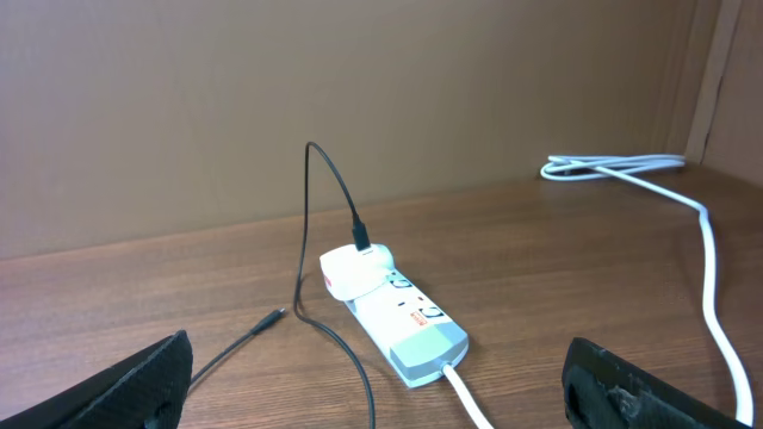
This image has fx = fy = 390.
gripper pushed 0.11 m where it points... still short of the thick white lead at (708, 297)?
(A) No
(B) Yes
B
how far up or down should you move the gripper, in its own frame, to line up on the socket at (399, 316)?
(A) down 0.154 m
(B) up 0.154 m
A
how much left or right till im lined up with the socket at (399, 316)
Right 0.018 m.
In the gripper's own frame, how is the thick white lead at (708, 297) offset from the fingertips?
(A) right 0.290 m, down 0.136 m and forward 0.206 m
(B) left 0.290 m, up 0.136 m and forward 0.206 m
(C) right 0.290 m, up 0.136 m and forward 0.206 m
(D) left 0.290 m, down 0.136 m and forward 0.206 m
A
